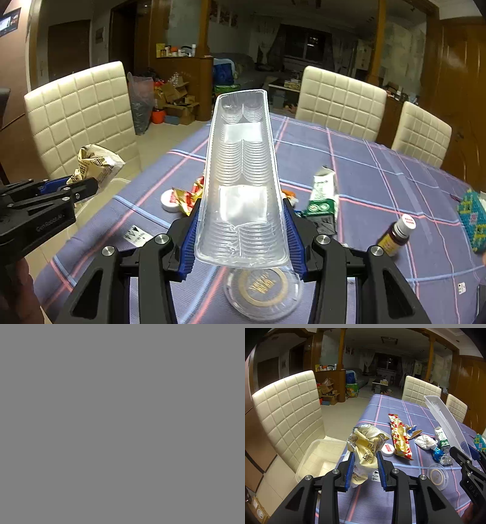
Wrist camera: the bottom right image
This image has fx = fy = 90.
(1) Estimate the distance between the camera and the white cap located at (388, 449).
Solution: approx. 0.243 metres
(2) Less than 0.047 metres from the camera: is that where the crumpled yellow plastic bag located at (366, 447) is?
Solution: no
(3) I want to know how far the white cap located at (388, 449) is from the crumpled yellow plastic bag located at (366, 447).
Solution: approx. 0.149 metres
